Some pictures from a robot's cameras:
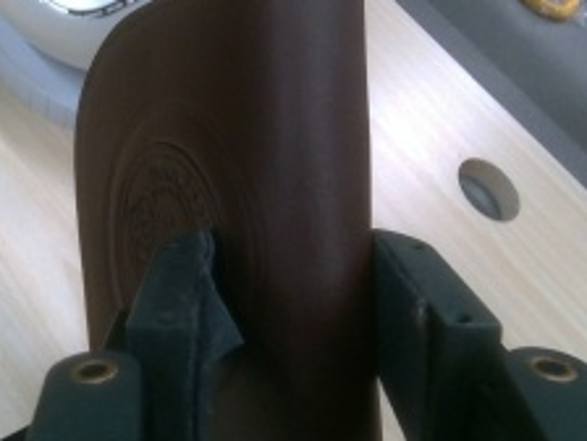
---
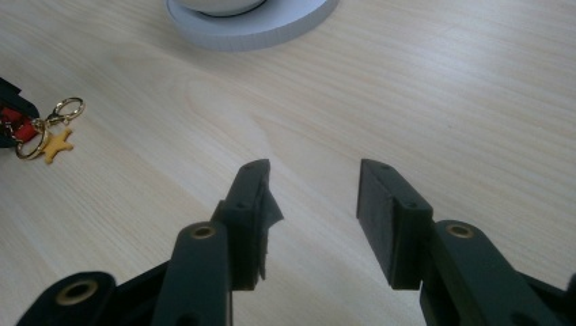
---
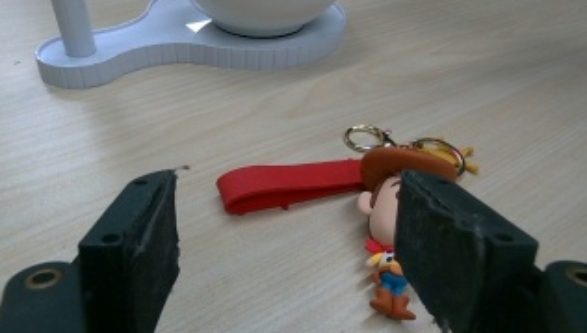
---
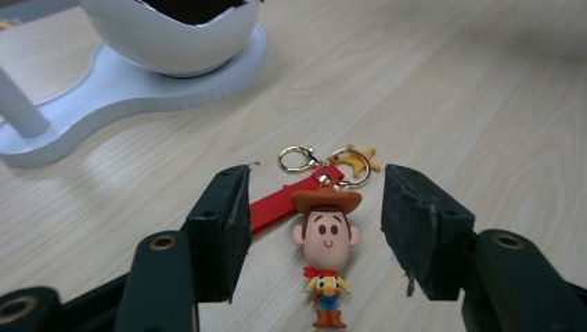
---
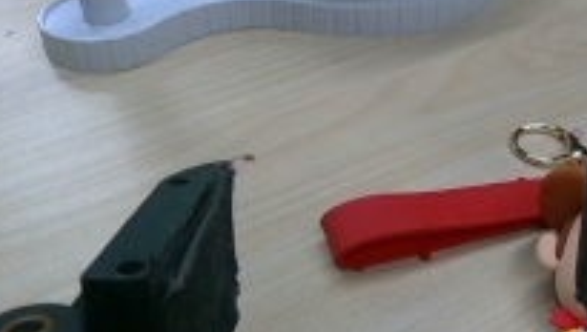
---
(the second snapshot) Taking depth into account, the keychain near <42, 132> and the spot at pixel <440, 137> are 28.6 centimeters apart.
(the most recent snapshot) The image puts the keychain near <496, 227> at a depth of 18.8 centimeters.
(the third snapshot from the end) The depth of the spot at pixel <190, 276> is 15.5 centimeters.
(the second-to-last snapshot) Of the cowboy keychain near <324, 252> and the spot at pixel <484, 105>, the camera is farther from the spot at pixel <484, 105>.
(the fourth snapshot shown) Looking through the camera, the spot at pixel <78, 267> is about 17.0 centimeters away.
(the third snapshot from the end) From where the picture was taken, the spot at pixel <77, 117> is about 22.6 centimeters away.
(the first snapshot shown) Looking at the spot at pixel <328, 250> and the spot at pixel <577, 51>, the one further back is the spot at pixel <577, 51>.
